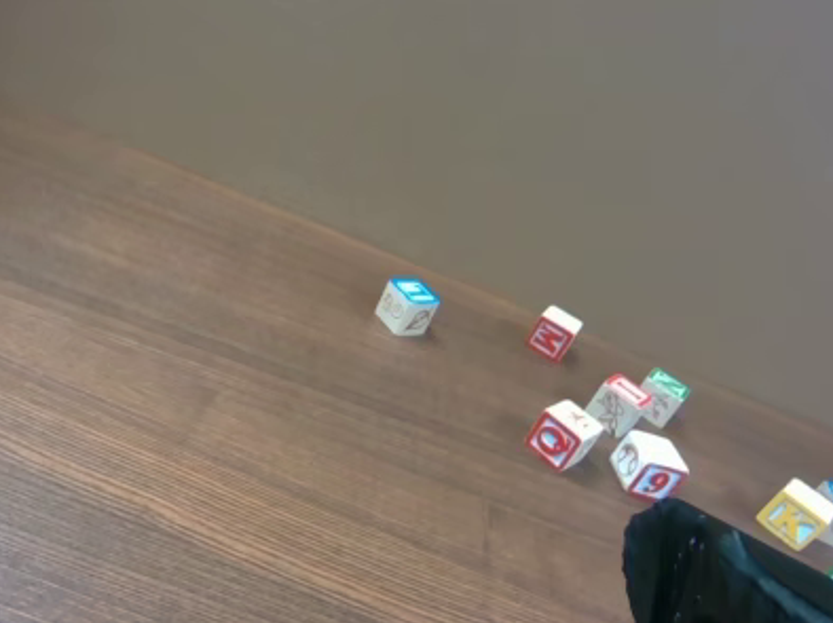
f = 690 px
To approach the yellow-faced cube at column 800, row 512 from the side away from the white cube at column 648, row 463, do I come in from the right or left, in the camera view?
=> right
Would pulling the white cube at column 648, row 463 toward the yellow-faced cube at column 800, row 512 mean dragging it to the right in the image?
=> yes
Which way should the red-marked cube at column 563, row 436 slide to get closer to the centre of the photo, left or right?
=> left
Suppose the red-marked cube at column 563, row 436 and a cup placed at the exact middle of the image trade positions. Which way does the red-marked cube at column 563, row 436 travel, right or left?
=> left
